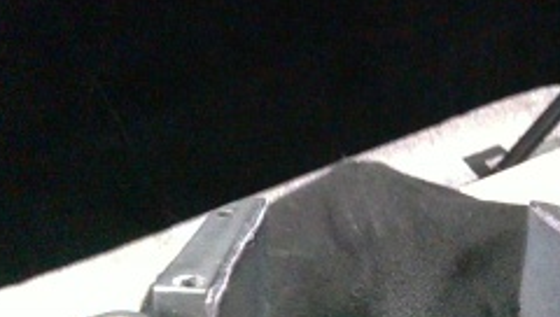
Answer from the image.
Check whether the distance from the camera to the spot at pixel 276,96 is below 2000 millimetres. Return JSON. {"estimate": true}
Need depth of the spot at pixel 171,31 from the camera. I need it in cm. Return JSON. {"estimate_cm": 100.7}
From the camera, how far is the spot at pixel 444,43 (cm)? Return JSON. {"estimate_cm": 119.5}
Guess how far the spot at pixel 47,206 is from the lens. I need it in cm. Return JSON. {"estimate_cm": 114.8}
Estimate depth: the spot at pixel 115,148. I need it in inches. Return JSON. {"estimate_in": 43.9}
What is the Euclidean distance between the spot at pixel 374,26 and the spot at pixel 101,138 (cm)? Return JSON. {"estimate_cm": 62.2}
